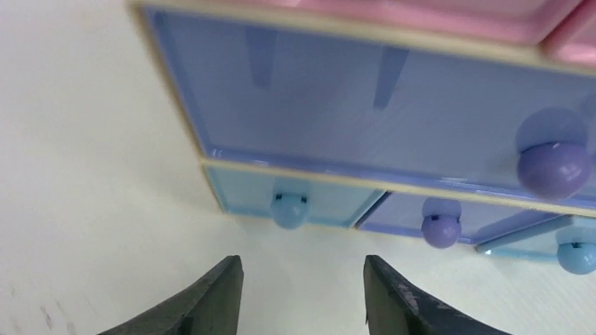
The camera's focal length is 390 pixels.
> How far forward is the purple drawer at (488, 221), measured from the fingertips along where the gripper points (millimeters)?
About 32 mm along the axis.
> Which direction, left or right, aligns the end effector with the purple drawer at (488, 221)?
The purple drawer at (488, 221)? right.
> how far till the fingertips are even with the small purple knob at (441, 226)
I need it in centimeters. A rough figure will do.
3 cm more.
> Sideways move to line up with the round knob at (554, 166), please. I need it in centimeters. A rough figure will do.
7 cm to the right, approximately.
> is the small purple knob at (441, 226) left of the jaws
Nope
